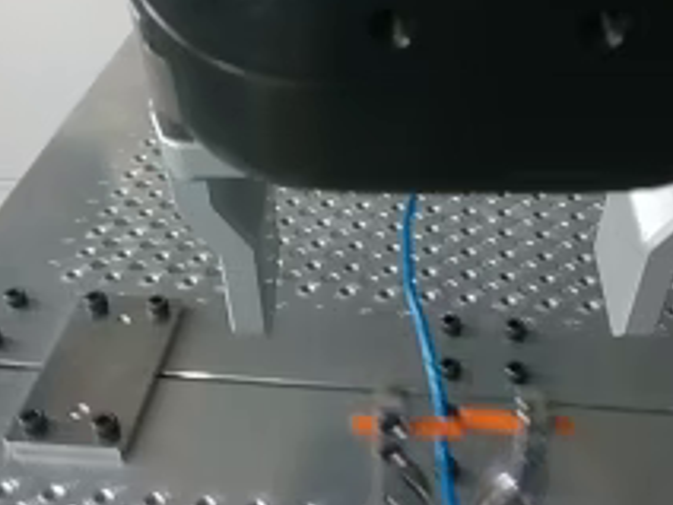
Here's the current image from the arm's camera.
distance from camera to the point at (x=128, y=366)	43.1 cm
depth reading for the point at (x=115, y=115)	63.9 cm
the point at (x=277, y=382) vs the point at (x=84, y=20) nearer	the point at (x=277, y=382)
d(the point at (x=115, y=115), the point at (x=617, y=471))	40.5 cm
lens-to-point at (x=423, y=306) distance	46.9 cm
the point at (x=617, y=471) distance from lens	38.0 cm
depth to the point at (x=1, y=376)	43.4 cm
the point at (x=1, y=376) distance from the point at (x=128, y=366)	5.7 cm
